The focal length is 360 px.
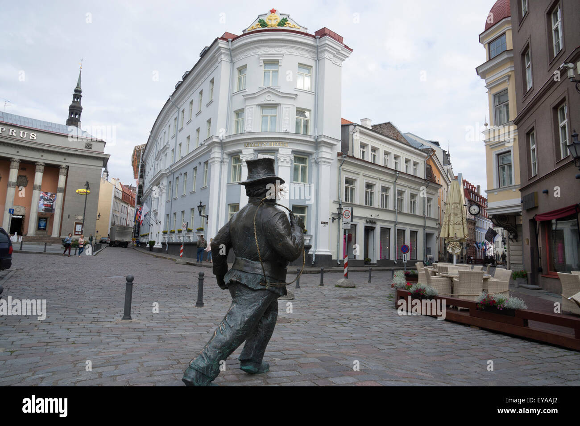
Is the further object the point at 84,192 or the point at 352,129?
the point at 84,192

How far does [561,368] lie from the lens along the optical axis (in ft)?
15.3

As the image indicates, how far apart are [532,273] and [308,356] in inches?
558

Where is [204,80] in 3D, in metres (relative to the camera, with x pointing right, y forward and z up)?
(-7.09, 29.78, 10.93)

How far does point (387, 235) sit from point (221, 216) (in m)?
14.1

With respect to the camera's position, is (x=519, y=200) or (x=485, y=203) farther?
(x=485, y=203)

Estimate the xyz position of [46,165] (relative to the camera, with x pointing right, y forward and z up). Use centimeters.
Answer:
(-3549, 5247, 685)

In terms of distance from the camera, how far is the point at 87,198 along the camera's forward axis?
173 ft

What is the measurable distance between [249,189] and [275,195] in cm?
29

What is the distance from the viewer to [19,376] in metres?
3.62

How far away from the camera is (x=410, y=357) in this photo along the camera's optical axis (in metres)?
4.95

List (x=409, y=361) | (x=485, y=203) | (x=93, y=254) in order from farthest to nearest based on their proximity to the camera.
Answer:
1. (x=485, y=203)
2. (x=93, y=254)
3. (x=409, y=361)

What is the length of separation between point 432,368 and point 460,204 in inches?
491

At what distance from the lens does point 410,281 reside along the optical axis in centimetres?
1287

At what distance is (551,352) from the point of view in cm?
545

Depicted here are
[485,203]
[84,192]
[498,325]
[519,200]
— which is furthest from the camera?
[485,203]

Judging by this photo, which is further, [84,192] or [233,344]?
[84,192]

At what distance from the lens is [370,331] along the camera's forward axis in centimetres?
663

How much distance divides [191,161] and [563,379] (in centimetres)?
3005

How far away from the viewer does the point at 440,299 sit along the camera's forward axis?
8250 millimetres

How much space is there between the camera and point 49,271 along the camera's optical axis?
14.2 meters

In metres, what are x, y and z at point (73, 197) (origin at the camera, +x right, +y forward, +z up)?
(-31.19, 51.91, 2.22)
